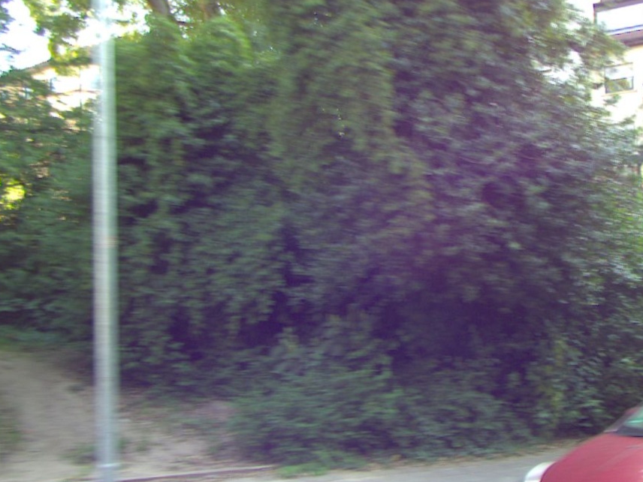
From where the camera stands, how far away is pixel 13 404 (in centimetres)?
792

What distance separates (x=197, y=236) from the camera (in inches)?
369

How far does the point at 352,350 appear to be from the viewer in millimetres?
8885

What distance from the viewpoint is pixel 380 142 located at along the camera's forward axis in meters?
7.95

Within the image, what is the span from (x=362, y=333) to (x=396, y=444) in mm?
1371

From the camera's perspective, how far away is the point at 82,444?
23.9 ft

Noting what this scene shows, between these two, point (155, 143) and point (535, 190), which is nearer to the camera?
point (535, 190)

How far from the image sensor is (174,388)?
927cm

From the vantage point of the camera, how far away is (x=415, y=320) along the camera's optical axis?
31.3 feet

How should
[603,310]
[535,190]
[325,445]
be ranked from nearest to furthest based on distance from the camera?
[325,445] < [535,190] < [603,310]

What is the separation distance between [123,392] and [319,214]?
3.41 metres

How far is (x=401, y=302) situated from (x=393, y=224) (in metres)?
1.85

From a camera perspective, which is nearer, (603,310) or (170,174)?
(170,174)

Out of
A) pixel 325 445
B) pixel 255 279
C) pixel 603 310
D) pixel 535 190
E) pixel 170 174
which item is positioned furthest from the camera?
pixel 603 310

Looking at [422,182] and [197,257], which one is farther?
[197,257]

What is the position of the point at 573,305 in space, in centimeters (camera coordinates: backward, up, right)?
(-1071, -91, 371)

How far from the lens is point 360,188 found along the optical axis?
8179 millimetres

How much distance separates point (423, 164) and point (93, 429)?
4408mm

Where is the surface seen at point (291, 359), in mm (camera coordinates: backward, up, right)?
(-8791, -1370, -361)

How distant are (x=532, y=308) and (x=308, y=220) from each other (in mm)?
3775

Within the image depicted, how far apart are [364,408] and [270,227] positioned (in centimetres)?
252

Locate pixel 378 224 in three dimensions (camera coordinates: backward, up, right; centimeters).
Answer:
(-782, 16, 61)

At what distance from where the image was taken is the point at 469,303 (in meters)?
11.4
